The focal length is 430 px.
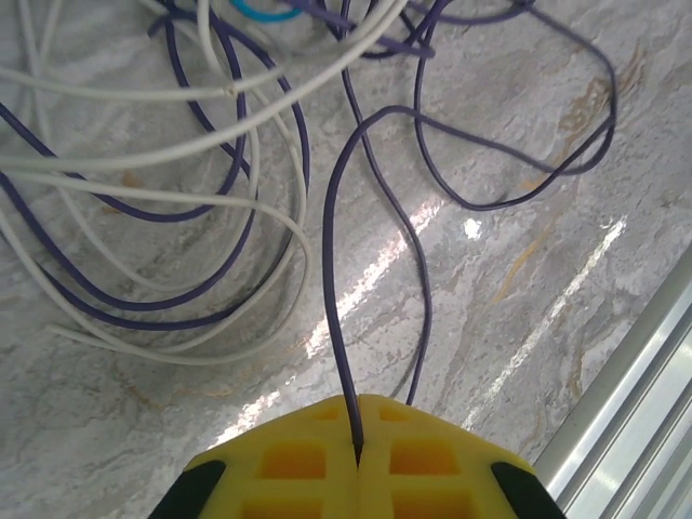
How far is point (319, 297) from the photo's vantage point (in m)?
0.12

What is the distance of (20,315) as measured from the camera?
97 millimetres

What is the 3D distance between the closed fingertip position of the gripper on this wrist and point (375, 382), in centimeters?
4.2

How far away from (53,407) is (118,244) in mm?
42

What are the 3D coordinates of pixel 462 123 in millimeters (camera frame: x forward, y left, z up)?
(134, -35, 43)

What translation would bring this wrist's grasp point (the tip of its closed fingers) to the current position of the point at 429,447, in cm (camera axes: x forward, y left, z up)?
(-2.2, -1.2, 0.4)

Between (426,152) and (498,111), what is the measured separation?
0.105ft

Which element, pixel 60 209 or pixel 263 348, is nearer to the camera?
pixel 60 209

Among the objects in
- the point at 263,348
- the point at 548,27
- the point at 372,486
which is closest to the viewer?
the point at 372,486

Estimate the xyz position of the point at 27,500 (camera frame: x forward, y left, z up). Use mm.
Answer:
(102, 78, -58)

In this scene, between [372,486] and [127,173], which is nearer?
[372,486]

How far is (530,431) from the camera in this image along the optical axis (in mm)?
161

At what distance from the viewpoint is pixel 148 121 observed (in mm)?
102

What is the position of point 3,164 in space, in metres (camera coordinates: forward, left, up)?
(0.093, 0.077, 0.021)

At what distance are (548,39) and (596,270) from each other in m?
0.09

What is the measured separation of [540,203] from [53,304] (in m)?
0.15

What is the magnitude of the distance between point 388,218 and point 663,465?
0.18 m

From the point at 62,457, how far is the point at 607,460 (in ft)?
0.64

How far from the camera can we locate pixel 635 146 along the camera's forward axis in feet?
0.54

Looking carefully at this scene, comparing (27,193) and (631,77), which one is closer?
(27,193)

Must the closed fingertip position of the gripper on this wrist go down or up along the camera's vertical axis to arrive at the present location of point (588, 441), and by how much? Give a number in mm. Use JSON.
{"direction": "down", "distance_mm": 39}

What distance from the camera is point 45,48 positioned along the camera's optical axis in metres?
0.09

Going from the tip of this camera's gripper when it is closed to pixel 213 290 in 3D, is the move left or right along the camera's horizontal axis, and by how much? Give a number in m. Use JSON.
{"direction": "left", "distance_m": 0.038}

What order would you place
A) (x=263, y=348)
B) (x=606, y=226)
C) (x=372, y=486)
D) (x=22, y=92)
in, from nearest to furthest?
(x=372, y=486), (x=22, y=92), (x=263, y=348), (x=606, y=226)

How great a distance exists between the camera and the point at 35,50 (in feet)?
0.30

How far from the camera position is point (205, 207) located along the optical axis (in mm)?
109

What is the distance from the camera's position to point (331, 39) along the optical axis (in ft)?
0.38
